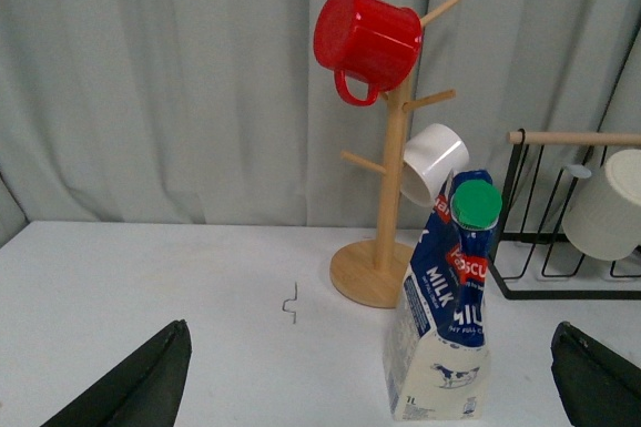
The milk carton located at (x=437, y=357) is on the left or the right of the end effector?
Right.
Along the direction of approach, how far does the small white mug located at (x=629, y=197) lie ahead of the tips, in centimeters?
29.5cm.
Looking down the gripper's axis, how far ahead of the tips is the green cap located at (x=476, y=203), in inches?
6.8in.
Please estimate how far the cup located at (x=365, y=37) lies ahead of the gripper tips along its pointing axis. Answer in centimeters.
30.5cm.
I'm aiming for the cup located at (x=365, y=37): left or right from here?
Right.
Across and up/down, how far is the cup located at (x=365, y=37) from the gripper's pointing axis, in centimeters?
Right: 2.6cm and up: 2.8cm.
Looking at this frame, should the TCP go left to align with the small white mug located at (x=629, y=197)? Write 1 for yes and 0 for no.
0
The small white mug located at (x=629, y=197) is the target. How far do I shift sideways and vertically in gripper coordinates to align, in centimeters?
Right: 28.0cm and down: 10.9cm.
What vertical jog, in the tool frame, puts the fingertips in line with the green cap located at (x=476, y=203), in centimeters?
Down: 5.4cm.
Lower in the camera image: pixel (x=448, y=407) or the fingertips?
Pixel (x=448, y=407).
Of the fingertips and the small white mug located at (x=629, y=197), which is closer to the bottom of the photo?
The fingertips.
